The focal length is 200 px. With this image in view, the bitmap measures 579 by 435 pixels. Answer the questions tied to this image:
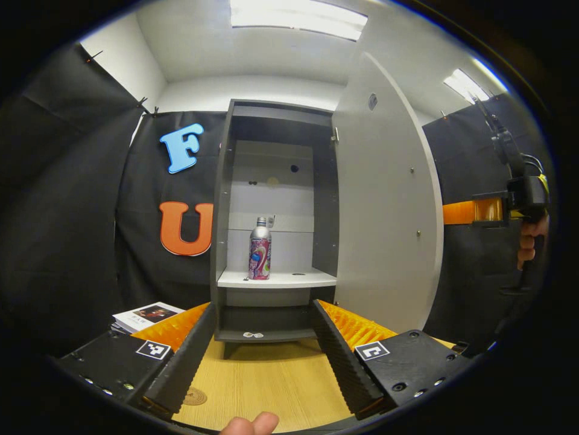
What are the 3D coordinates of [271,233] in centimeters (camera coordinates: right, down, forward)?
(-6.9, 7.1, 75.1)

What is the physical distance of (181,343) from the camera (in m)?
0.072

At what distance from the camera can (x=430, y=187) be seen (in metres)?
0.243

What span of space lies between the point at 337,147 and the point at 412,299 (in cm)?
51.2

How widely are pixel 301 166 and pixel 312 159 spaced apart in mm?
69

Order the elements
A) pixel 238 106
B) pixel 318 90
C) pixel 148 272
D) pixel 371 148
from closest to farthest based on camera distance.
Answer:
pixel 371 148, pixel 238 106, pixel 148 272, pixel 318 90

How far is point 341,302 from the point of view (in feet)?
1.552

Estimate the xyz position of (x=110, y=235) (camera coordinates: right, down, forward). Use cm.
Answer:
(-85.5, 10.0, 62.6)

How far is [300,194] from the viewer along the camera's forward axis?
0.801 metres

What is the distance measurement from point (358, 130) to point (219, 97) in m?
1.470

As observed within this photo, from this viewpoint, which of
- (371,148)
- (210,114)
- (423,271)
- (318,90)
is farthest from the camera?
(318,90)

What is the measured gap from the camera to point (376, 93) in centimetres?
33.6

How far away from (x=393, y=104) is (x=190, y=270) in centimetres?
101.7

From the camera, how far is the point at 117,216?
67.9 cm

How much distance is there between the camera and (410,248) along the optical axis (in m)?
0.283

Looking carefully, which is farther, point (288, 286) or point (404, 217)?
point (288, 286)

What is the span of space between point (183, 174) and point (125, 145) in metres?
0.415

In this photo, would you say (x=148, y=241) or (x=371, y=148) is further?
(x=148, y=241)

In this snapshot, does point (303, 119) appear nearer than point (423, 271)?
No

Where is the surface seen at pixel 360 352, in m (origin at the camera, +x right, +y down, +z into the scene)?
(0.036, 0.072, 0.066)

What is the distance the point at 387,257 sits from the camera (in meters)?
0.340

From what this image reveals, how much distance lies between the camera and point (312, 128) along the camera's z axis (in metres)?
0.615

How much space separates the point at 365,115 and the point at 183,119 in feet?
3.500
